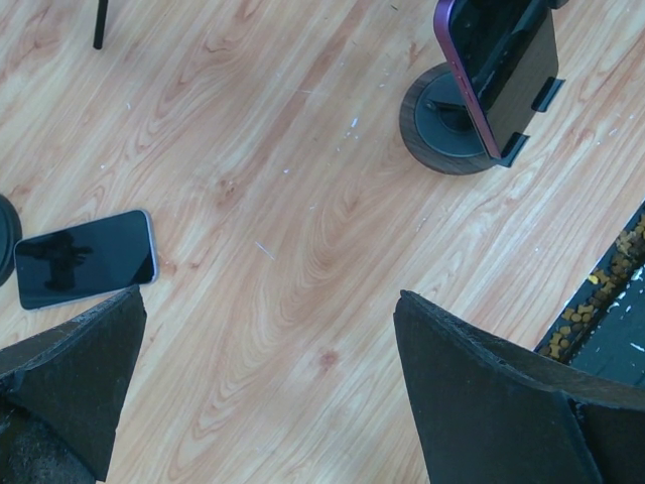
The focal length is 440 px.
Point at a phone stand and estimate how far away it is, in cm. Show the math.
Pixel: (441, 138)
Edges: (408, 90), (492, 166)
Span in the image = √((492 − 408)² + (166 − 90)²) = 113 px
True span ≈ 9.0 cm
Depth = focal length × true span ÷ span in the image = 440 × 9.0 ÷ 113 = 35.0 cm
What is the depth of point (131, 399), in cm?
39.0
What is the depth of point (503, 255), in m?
0.329
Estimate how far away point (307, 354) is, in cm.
35.7
